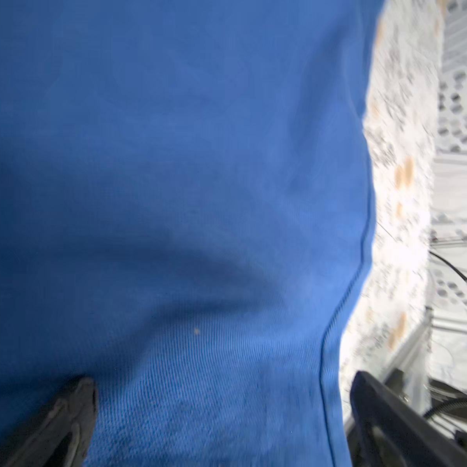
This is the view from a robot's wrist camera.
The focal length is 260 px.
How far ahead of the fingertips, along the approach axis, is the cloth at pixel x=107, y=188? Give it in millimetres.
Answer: The cloth at pixel x=107, y=188 is 27 millimetres ahead.
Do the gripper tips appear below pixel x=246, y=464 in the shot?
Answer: No.
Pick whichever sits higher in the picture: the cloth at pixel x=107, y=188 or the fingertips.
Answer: In the picture, the cloth at pixel x=107, y=188 appears higher than the fingertips.
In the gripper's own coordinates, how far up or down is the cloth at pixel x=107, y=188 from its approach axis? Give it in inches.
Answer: Shift 2.4 inches up.
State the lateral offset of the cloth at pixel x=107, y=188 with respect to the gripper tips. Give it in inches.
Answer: 1.5 inches left, approximately.
